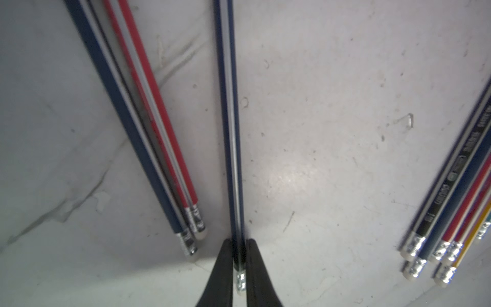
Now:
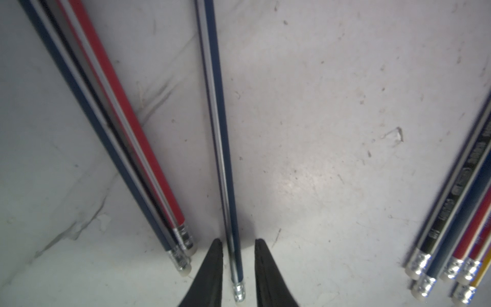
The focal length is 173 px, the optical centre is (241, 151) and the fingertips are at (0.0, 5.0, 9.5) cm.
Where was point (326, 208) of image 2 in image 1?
[338, 191]
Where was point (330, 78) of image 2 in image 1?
[357, 57]
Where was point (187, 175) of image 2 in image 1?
[204, 149]
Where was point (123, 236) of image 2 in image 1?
[125, 217]
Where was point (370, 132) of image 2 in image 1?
[386, 116]
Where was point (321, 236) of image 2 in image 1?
[331, 219]
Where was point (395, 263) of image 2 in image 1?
[392, 246]
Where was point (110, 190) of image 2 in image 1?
[113, 163]
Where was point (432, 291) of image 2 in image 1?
[422, 271]
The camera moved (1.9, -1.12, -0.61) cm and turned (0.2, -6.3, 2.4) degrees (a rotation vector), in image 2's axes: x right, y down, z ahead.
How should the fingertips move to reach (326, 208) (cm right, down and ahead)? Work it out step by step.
In image 1: (338, 191)
Lens distortion: small
Corrected for the turn = (338, 191) rotated by (-0.2, 6.3, -2.4) degrees = (367, 190)
Shift in x = 367 − 326 = 41 px
Pixels from centre = 367 − 241 = 126 px
Depth = (focal length × move right − pixels from centre × move ahead) / shift = (173 × 1.9 − 126 × (-0.61)) / 41 = (328.7 − (-76.86)) / 41 = 405.56 / 41 = 9.9 cm
Right of the camera ≈ 4.9 cm
Down from the camera ≈ 3.1 cm
From the fingertips = (right, down, depth) − fingertips = (4.9, 3.1, 9.9) − (0.0, 5.0, 9.5) = (4.9, -1.9, 0.4) cm
If I closed now, would that point be between the fingertips? maybe
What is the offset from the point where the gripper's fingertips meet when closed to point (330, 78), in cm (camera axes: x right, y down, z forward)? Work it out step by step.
In image 1: (357, 57)
Lens distortion: small
Corrected for the turn = (357, 57) rotated by (-0.2, 6.3, -2.4) degrees = (382, 44)
Shift in x = 382 − 330 = 52 px
Pixels from centre = 382 − 241 = 141 px
Depth = (focal length × move right − pixels from centre × move ahead) / shift = (173 × 1.9 − 141 × (-0.61)) / 52 = (328.7 − (-86.01)) / 52 = 414.71 / 52 = 8.0 cm
Right of the camera ≈ 4.1 cm
Down from the camera ≈ -3.2 cm
From the fingertips = (right, down, depth) − fingertips = (4.1, -3.2, 8.0) − (0.0, 5.0, 9.5) = (4.1, -8.2, -1.5) cm
If I closed now, would that point be between the fingertips? no
